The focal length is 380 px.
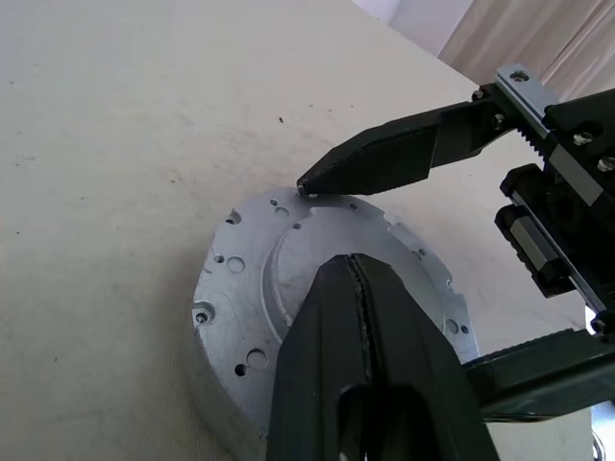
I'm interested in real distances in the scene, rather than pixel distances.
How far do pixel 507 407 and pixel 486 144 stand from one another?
98mm

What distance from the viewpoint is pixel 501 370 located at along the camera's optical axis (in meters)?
0.09

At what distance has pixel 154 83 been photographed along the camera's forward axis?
20.8 centimetres

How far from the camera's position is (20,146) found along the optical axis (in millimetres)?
147

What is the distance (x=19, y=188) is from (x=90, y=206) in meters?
0.02

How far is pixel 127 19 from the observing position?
0.24 meters

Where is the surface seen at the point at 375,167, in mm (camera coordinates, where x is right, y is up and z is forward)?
(25, 23, 136)

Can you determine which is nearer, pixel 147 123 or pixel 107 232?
pixel 107 232

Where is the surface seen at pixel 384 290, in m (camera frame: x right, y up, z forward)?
(0.016, -0.012, 0.076)

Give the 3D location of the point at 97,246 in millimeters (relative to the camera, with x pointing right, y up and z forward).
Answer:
(-75, -5, 133)

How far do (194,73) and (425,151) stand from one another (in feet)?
0.53

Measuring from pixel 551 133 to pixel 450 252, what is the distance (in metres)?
0.12

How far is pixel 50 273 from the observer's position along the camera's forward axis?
12.1 cm

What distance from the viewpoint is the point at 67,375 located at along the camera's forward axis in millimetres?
105

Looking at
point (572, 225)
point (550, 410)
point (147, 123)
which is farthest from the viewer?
point (147, 123)

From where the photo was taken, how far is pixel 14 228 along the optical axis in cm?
12.5

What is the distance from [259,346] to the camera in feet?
0.30

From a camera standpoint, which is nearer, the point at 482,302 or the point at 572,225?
the point at 572,225

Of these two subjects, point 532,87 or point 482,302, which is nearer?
point 532,87

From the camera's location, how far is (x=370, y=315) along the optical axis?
0.07 meters

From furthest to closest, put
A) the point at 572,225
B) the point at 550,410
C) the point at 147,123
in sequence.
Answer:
the point at 147,123, the point at 572,225, the point at 550,410

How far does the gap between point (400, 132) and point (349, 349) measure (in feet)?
0.30

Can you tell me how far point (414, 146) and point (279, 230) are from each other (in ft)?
0.19
